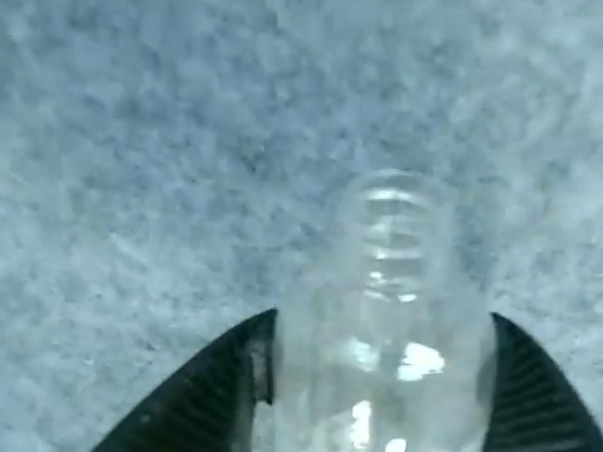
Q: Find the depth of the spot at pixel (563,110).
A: ~9.9 centimetres
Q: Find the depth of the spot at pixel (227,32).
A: ~10.2 centimetres
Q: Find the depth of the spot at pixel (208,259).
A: ~12.6 centimetres
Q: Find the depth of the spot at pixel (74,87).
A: ~11.1 centimetres
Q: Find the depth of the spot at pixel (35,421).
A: ~16.0 centimetres
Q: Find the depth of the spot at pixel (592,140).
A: ~10.0 centimetres
